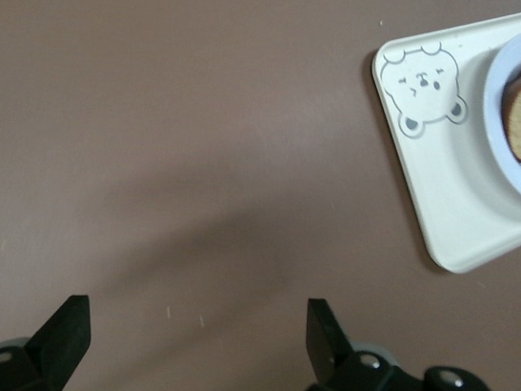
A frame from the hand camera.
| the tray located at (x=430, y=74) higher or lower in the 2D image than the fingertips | higher |
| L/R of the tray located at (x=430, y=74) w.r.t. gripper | right |
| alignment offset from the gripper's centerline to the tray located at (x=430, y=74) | 0.256 m to the right, 0.161 m up |
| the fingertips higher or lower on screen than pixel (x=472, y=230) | lower |
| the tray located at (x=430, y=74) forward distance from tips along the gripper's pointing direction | 0.286 m |
